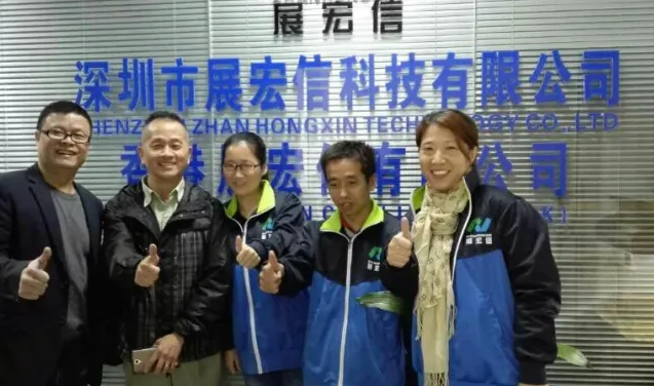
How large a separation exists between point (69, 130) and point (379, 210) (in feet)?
3.92

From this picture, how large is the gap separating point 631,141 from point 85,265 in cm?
206

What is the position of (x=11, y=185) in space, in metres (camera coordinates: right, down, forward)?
(-1.17, -0.03, 2.37)

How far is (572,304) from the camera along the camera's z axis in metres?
2.46

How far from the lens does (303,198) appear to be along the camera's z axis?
247 centimetres

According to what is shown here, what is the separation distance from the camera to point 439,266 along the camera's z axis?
223 cm

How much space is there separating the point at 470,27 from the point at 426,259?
2.86 feet

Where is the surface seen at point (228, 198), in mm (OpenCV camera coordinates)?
(-377, 22, 2475)

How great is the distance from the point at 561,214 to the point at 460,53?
2.29 feet

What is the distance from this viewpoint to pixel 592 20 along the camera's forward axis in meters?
2.38

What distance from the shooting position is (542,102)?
2.40 meters

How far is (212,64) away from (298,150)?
462 mm

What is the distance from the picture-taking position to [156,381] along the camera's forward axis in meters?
2.43

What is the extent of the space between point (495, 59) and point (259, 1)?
0.90 meters

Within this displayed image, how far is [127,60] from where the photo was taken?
2.46 meters

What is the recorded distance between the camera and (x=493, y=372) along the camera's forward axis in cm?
223

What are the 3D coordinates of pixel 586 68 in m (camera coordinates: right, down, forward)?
(0.94, -0.45, 2.39)

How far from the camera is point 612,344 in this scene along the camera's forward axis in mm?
2489
